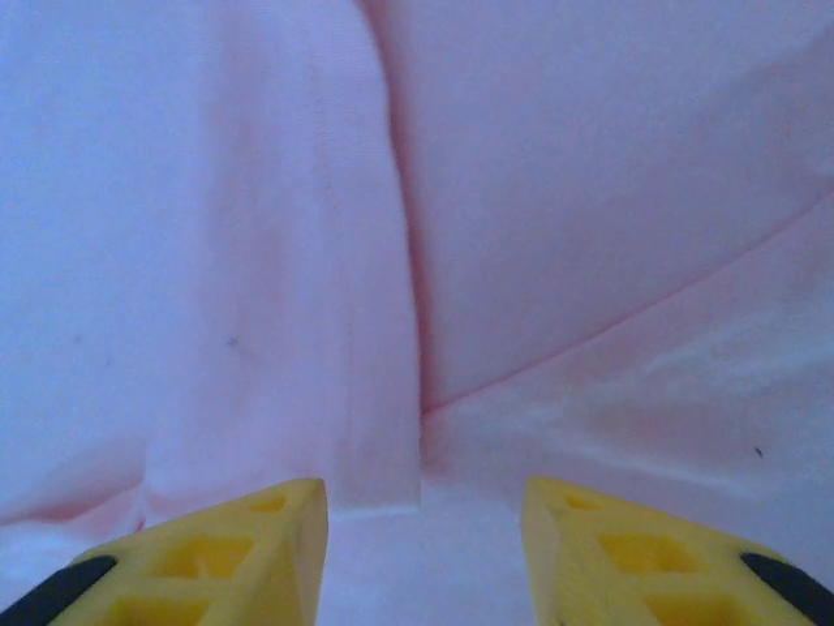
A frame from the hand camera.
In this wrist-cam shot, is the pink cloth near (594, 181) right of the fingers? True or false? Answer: true
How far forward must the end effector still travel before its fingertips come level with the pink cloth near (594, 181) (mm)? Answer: approx. 31 mm
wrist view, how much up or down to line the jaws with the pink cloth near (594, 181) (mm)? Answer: up by 51 mm
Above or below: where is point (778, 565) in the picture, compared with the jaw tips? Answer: below
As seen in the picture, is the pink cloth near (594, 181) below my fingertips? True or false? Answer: false
